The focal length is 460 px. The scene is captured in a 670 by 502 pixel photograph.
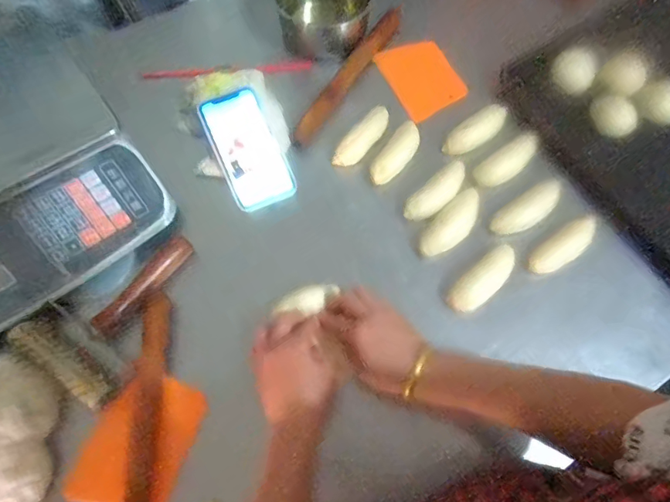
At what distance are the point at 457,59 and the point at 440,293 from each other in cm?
105.5

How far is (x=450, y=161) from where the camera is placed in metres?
0.59

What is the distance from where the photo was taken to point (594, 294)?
53.2 cm

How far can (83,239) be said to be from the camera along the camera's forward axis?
52.2cm

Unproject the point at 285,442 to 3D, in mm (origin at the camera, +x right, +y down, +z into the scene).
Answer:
(-41, 163, 399)

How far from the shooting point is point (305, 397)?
0.42m

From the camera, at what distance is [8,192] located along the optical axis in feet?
1.64

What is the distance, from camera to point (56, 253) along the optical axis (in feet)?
1.68

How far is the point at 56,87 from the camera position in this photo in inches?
53.08

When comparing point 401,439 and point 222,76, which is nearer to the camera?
point 401,439

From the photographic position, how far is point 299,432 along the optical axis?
0.40 m

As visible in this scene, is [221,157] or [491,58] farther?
[491,58]

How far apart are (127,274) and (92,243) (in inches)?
1.89

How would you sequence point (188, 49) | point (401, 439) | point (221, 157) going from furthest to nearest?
1. point (188, 49)
2. point (221, 157)
3. point (401, 439)

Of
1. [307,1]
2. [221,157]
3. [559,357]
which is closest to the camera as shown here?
[559,357]

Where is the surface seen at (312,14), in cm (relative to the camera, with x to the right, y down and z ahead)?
(-3.2, -35.3, 69.8)

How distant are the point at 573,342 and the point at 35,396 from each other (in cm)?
56.2

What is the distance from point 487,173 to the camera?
591mm

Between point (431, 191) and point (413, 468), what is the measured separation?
33.3cm

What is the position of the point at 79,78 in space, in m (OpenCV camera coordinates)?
(-0.715, -0.486, 1.364)

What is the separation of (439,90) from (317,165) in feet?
0.70

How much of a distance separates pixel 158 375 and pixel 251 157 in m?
0.27

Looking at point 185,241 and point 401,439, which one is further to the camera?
point 185,241
